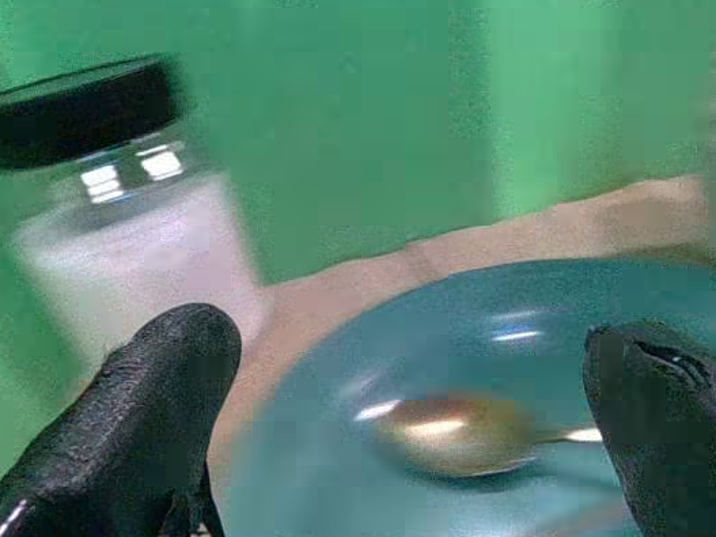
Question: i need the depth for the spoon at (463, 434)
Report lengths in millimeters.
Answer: 208

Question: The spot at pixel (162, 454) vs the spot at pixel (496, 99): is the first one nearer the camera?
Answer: Yes.

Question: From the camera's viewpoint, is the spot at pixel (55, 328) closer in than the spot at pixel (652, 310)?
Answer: No.

